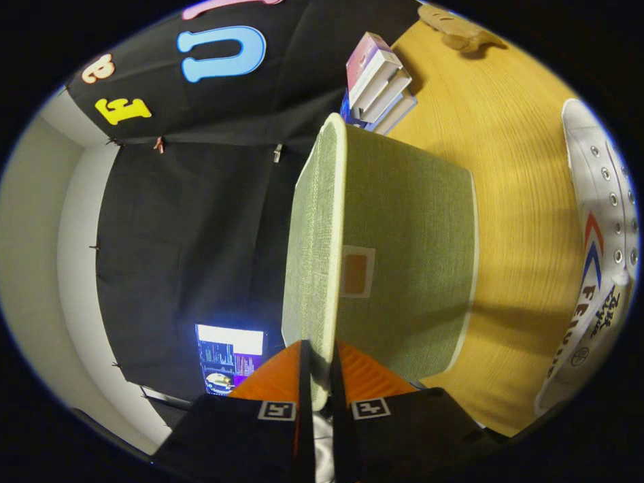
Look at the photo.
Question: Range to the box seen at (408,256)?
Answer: Roughly 6.8 inches from the viewpoint.

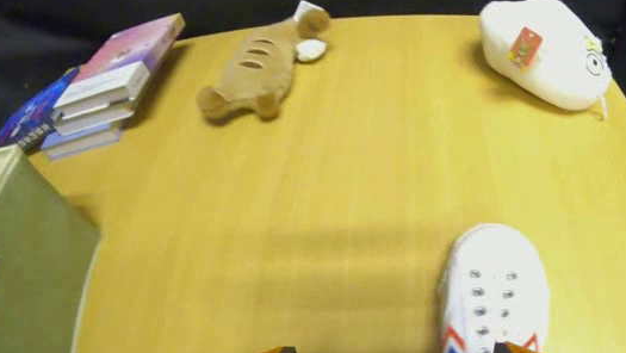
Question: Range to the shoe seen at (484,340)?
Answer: Roughly 8.5 inches from the viewpoint.

